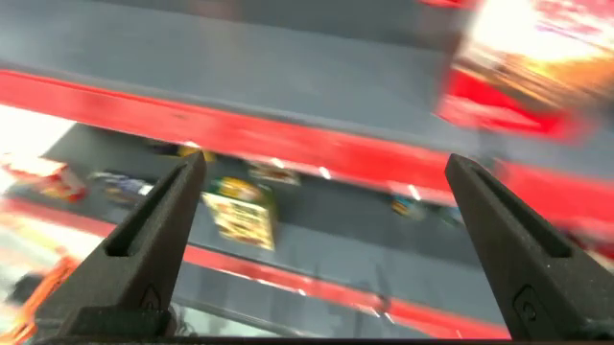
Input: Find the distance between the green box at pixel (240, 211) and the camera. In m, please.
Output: 0.545
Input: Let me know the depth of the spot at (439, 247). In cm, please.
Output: 59.8
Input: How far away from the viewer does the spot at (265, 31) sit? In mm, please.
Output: 378
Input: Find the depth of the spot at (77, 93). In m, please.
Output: 0.314
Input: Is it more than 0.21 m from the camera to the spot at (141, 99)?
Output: yes
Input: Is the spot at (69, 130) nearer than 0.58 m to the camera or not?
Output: no
